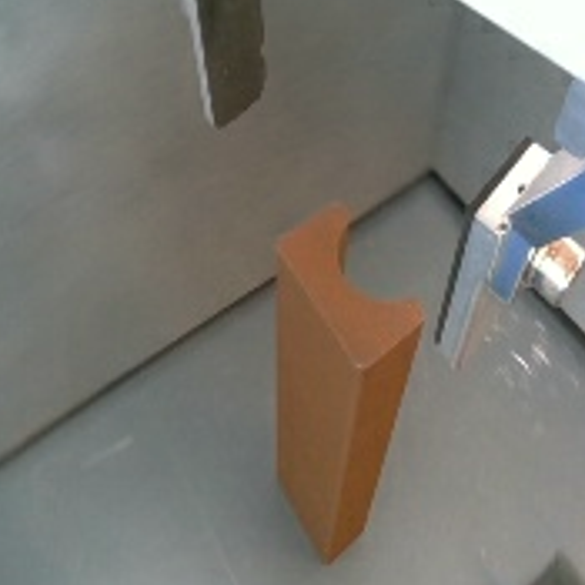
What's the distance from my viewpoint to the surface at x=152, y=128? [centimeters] The depth is 31.4 cm.
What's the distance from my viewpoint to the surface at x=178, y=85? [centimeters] The depth is 31.9 cm.
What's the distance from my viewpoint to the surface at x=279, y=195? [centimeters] The depth is 35.3 cm.
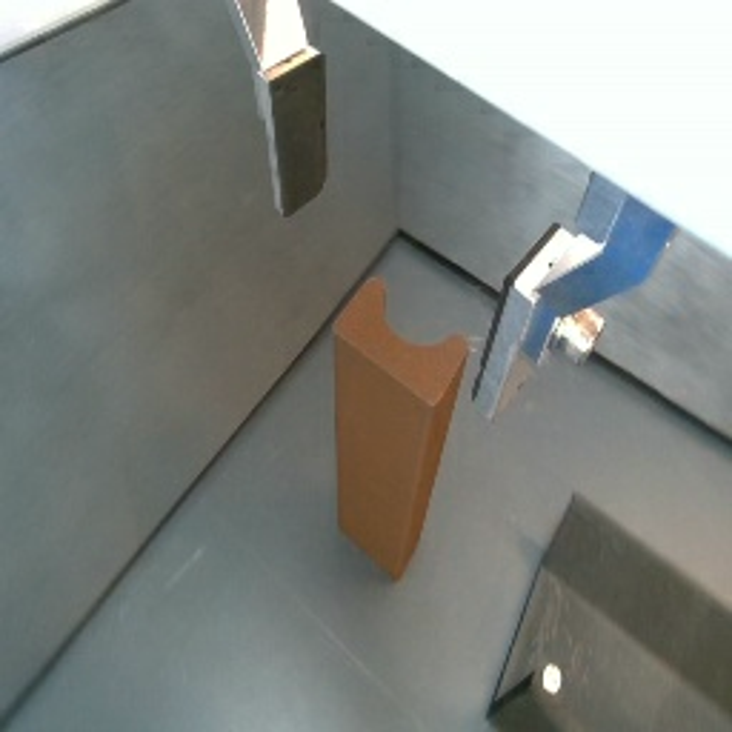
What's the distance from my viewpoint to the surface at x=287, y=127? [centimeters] The depth is 13.0 cm.
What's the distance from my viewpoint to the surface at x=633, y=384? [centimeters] The depth is 35.5 cm.
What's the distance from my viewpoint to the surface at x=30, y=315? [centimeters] The depth is 24.6 cm.
